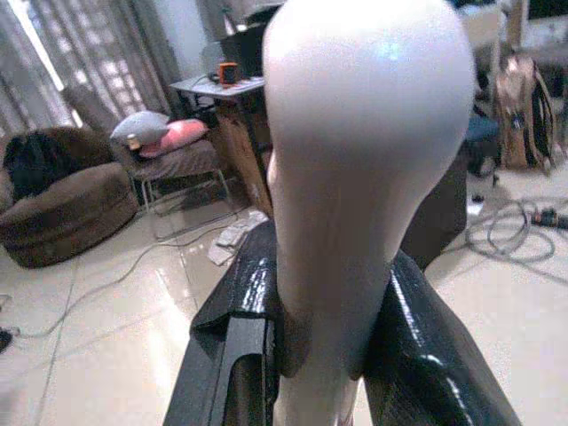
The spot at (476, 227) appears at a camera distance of 124.9 centimeters.
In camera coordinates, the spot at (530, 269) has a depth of 103.6 centimeters.
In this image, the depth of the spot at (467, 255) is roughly 114.6 centimeters.
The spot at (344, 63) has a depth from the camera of 5.4 centimeters.
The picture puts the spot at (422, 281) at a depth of 7.2 centimeters.
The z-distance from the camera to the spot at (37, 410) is 102.7 centimeters.
